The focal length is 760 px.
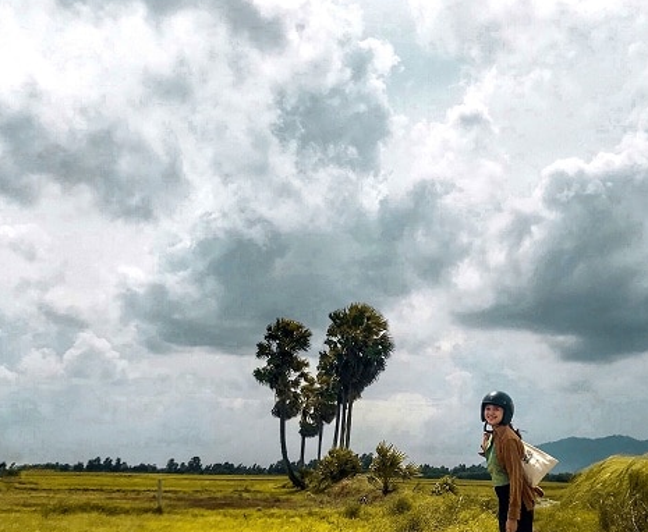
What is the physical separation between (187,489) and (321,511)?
29687 millimetres

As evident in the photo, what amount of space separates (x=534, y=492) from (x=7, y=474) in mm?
83742

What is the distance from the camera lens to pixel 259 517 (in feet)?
85.7

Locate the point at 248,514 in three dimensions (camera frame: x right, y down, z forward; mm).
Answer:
(-2822, 9420, 28417)

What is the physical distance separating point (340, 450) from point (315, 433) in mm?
22464

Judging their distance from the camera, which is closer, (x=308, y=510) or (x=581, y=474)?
(x=581, y=474)

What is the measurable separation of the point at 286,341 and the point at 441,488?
29.6 meters

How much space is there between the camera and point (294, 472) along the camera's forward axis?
203ft

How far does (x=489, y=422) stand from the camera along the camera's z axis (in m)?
7.85

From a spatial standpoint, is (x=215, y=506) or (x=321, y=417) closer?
(x=215, y=506)

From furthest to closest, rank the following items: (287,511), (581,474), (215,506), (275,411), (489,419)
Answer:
(275,411)
(215,506)
(287,511)
(581,474)
(489,419)

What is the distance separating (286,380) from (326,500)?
23.5 m

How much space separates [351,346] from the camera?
66136 mm

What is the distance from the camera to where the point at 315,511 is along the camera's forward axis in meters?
30.6

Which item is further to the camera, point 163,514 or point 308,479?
point 308,479

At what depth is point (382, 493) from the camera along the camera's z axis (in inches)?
1465

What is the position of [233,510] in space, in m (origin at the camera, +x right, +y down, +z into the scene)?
(-3.89, 10.61, 32.62)

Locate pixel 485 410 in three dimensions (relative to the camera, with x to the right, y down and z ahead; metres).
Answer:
(1.72, 1.55, 7.92)

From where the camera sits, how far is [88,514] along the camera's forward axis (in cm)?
3161

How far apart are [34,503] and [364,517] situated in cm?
2138

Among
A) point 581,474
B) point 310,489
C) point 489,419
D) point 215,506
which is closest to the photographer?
point 489,419

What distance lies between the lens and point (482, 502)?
83.3 feet

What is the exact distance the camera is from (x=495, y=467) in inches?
305
